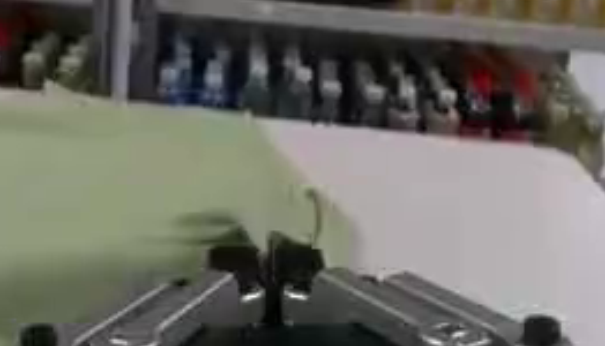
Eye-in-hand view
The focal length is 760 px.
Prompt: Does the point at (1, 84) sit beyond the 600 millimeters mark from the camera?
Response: Yes

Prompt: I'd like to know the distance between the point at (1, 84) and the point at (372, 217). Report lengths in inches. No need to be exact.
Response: 40 inches

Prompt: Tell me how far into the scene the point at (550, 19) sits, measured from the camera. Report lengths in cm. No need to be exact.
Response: 139 centimeters

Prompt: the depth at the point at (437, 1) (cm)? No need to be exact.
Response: 136 centimeters

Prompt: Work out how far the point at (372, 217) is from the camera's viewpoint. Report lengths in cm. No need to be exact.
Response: 53 centimeters

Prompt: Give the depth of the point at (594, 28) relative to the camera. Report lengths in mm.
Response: 1403 millimeters

